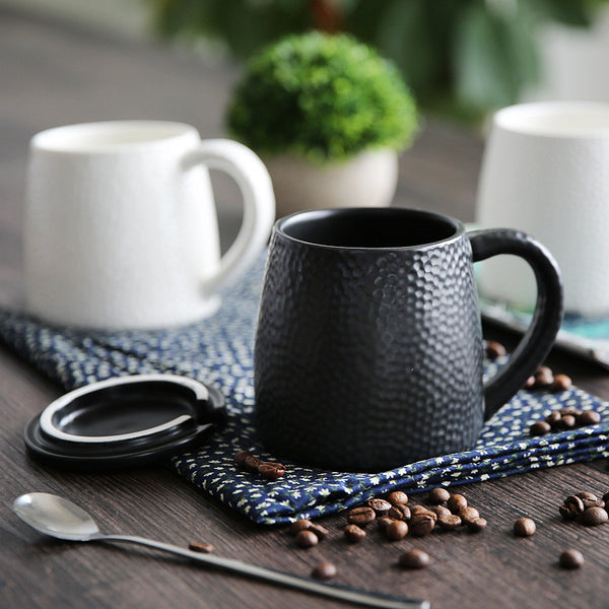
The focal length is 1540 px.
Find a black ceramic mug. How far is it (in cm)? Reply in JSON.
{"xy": [385, 336], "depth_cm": 62.8}
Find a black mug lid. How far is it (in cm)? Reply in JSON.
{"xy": [124, 422], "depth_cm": 68.3}
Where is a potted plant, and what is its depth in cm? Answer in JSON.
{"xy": [325, 121], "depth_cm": 90.8}
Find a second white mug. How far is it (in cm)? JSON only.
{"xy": [134, 222], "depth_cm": 79.7}
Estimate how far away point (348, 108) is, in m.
0.908
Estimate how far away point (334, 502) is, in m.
0.626
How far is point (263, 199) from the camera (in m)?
0.808
